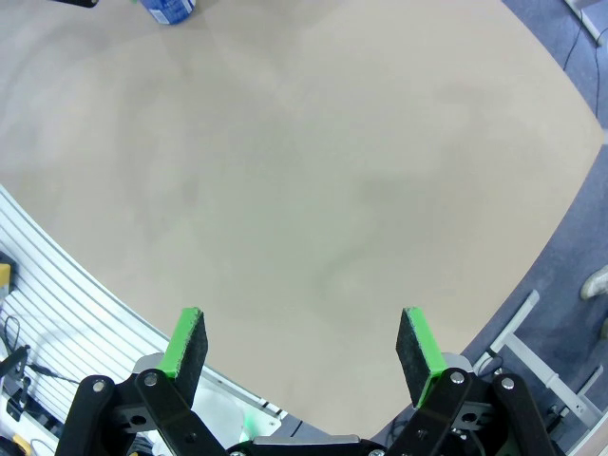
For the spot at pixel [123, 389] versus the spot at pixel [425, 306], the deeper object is the spot at pixel [425, 306].
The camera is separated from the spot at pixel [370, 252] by 37.9 cm.
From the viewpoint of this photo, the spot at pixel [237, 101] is 34.5 cm away.
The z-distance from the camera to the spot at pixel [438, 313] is 39.7 cm.
